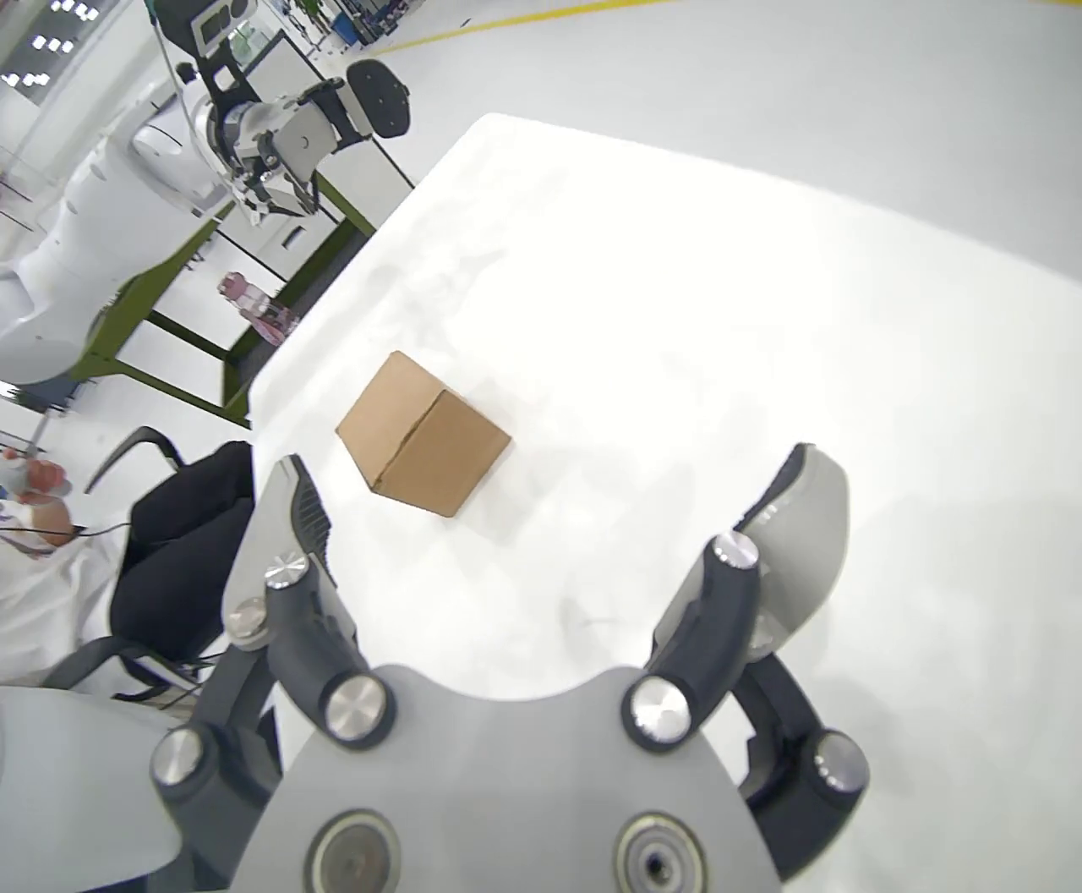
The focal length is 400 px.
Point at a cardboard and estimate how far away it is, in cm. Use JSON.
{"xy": [423, 447], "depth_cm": 27.1}
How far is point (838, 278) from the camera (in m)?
0.23
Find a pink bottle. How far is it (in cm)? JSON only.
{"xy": [268, 317], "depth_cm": 103.2}
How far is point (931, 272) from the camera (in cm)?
20.1
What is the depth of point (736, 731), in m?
0.18
